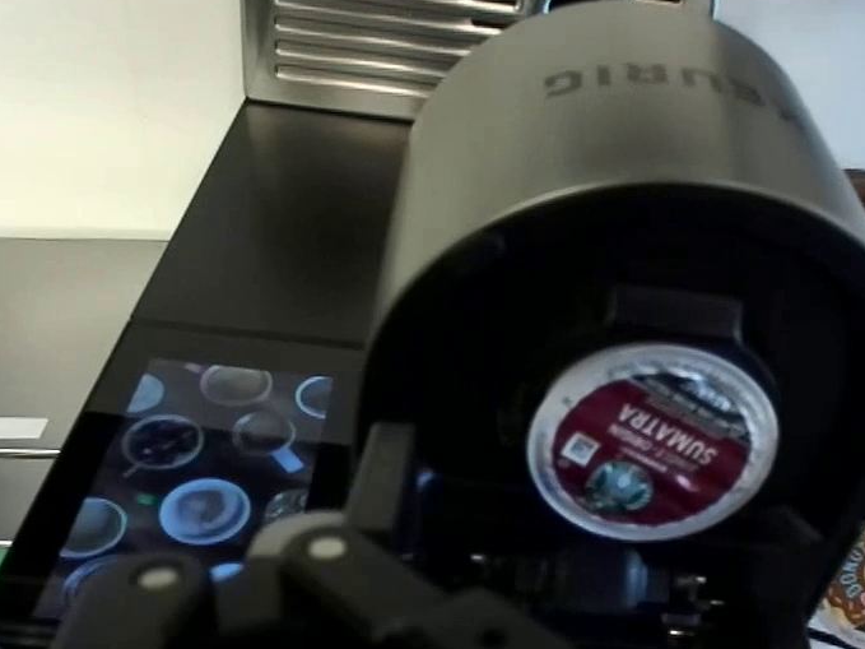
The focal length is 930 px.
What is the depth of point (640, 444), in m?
0.188
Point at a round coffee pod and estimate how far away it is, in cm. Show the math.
Location: (652, 444)
Endpoints: (526, 442), (777, 442)
Size in pixels = 777 - 526 = 251 px
Physical size ≈ 5.1 cm
Depth = focal length * physical size / size in pixels = 930 * 5.1 / 251 = 18.9 cm
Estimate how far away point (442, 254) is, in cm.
17.0
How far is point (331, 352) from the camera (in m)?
0.296
